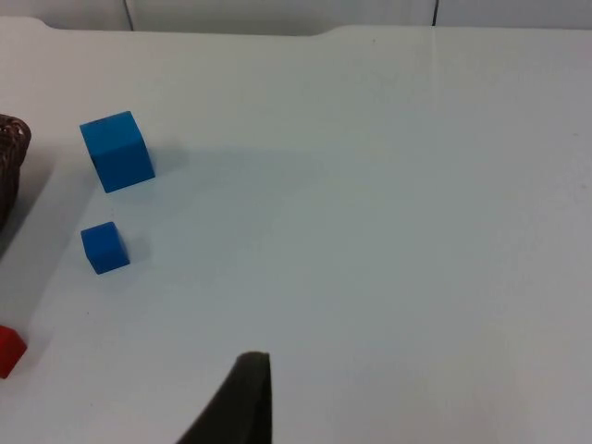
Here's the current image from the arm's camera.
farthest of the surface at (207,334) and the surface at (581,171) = surface at (581,171)
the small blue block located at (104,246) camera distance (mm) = 469
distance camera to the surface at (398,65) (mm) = 661
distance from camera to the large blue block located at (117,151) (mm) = 513
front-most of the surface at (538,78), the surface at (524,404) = surface at (524,404)
